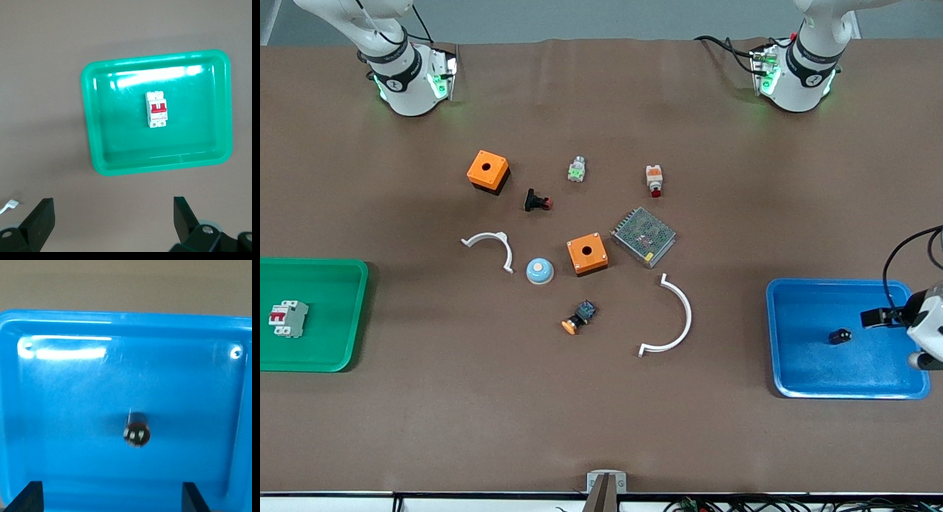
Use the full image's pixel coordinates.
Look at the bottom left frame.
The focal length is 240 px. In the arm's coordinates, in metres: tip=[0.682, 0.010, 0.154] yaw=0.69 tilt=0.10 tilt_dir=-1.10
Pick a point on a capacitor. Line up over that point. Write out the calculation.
Capacitor: pixel (136, 430)
Going straight down, the gripper lands at: (122, 431)
Offset right in the image ≈ 0.018 m
Offset up in the image ≈ 0.015 m
Image right, in the arm's axes = (cos(yaw), sin(yaw)) = (cos(0.69), sin(0.69)) = (0.771, 0.637)
Image up, in the arm's axes = (-sin(yaw), cos(yaw)) = (-0.637, 0.771)
Move = offset right × image right + offset up × image up = 0.018 × (0.771, 0.637) + 0.015 × (-0.637, 0.771) = (0.004, 0.023) m
New position = tip + move = (0.682, 0.010) + (0.004, 0.023) = (0.686, 0.033) m
Length of the move = √(0.004² + 0.023²) = 0.023 m
Lined up already (within 0.02 m)? 0.023 ≥ 0.02, so no
